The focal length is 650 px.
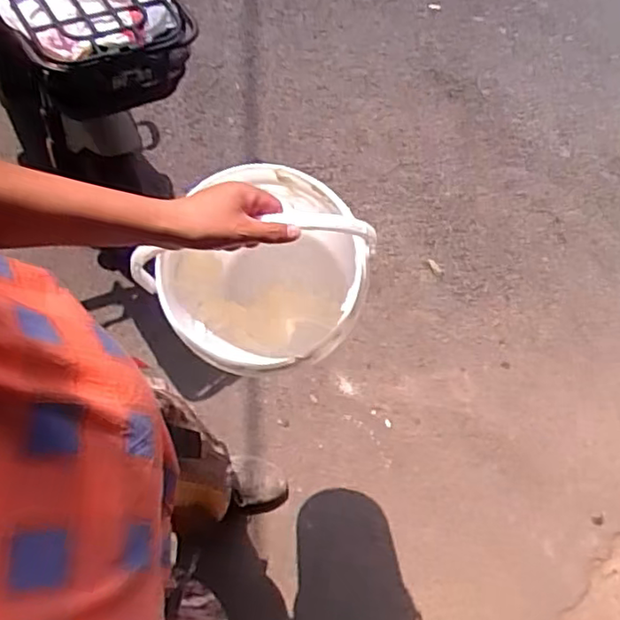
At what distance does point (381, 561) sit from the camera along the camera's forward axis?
53.90 inches

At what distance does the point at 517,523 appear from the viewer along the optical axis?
1.404m

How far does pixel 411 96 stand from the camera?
6.562 feet

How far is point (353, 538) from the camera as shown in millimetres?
1386

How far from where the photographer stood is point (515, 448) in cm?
146.6

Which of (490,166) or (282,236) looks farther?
(490,166)

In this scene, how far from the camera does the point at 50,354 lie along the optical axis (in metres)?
0.328

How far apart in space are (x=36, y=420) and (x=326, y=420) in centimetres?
119.9

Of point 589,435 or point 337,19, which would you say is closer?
point 589,435

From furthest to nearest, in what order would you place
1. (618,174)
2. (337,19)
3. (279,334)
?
(337,19)
(618,174)
(279,334)

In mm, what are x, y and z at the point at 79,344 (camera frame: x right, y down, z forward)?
(-127, 19, 358)

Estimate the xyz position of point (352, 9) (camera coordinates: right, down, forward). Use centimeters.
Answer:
(14.3, -102.0, 221.1)

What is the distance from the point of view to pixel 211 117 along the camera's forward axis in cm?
184.6

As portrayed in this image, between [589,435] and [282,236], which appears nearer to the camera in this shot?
[282,236]

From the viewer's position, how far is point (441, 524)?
139.4cm

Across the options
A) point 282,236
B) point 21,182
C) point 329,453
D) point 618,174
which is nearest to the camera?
point 21,182

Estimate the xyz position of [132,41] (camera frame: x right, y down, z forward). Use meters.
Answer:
(-0.299, -0.452, 1.097)

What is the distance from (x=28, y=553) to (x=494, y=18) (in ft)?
8.227

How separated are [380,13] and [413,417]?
142.2 centimetres

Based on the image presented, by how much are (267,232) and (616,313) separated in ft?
4.154

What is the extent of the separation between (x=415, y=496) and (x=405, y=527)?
6.9cm

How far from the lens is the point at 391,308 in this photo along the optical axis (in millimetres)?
1609

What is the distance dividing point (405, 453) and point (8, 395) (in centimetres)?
124.0
